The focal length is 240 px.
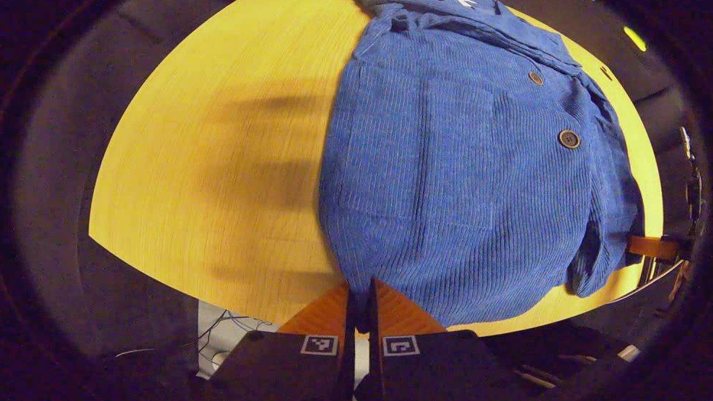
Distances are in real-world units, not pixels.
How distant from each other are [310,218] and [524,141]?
19.5 centimetres

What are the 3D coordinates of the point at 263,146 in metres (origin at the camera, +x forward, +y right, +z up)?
(0.171, -0.075, 0.050)

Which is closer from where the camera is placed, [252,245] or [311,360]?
[311,360]

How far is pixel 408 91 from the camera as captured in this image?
172mm

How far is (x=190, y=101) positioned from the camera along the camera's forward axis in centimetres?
18.5

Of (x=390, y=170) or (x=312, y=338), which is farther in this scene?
(x=390, y=170)

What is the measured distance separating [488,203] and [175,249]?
0.267m

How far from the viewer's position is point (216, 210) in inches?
6.38

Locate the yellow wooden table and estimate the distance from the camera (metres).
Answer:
(210, 175), 0.168 metres

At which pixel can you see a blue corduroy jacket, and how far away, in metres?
[470, 155], 0.161 metres

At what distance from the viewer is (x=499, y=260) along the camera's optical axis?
0.136 meters

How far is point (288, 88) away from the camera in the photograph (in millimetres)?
181

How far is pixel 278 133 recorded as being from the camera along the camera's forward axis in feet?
0.565

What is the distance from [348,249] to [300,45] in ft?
0.795

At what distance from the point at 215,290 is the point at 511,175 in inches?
10.38

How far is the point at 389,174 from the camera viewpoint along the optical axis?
15.9cm

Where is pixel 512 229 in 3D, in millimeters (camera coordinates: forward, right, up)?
(143, 116, -24)

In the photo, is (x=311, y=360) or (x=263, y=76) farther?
(x=263, y=76)

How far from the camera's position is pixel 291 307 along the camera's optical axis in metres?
0.148
